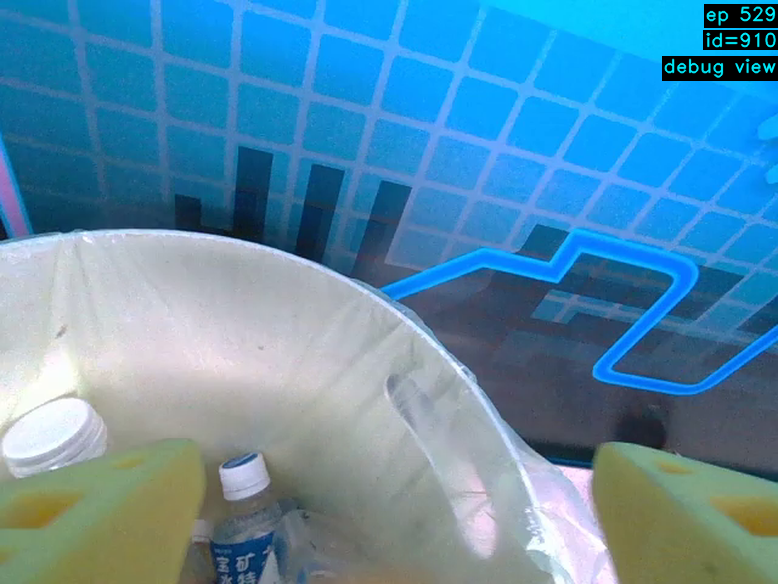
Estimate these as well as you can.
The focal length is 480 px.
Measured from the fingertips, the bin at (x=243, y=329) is 176 mm away.
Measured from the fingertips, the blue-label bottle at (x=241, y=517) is 253 mm away.
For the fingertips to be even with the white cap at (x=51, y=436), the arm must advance 97 mm.
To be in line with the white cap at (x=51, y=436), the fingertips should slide 164 mm to the left.
